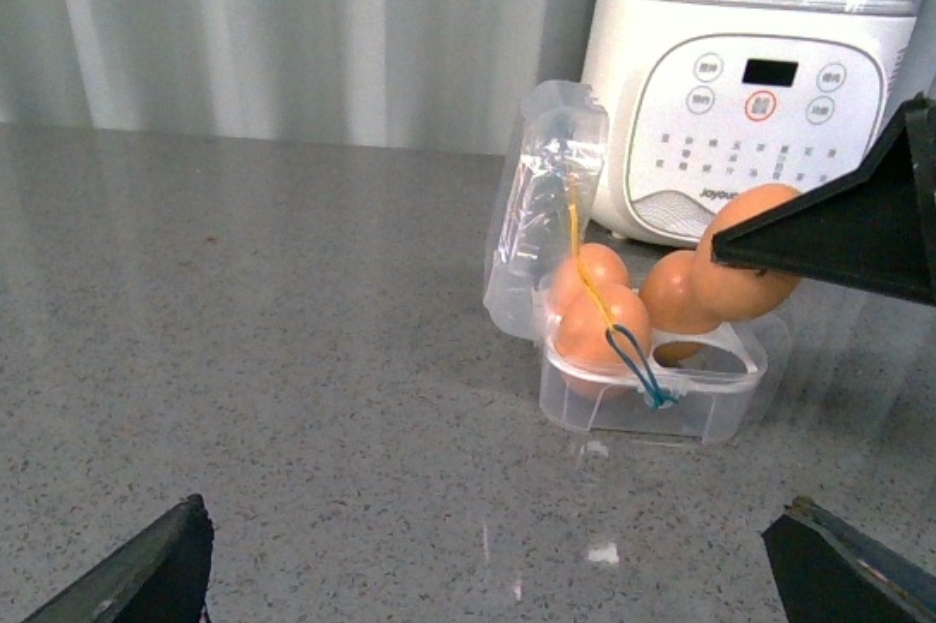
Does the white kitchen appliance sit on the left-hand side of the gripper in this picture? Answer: no
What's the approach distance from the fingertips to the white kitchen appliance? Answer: about 15.6 inches
